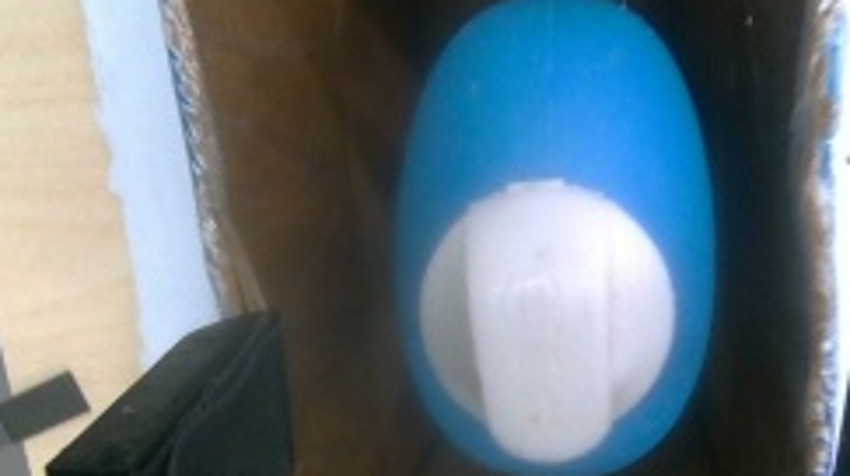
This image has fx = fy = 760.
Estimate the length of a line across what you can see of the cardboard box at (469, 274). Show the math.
True size ~ 10.2 cm
Edges: (215, 274), (830, 274)
Size in pixels = 830 - 215 = 615 px
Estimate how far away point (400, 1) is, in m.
0.243
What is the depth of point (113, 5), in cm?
29.9
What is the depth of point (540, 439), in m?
0.095
